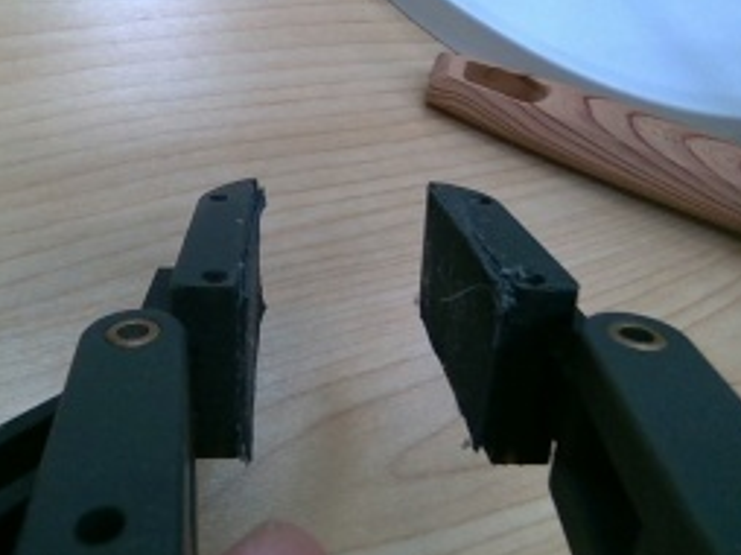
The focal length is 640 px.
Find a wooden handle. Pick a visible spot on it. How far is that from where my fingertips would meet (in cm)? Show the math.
Where the fingertips would meet: at (334, 267), depth ≈ 11.4 cm
Wooden handle: at (695, 173), depth ≈ 15.6 cm
Ahead = object depth − fingertip depth = 15.6 − 11.4 = 4.2 cm
Right of the fingertips ≈ 9.4 cm
Down from the fingertips ≈ -2.0 cm
Straight-line distance = √(ahead² + right² + down²) = √(4.2² + 9.4² + (-2.0)²) = 10.5 cm
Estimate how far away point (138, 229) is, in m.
0.128
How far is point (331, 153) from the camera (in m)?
0.153
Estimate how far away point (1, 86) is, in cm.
14.1
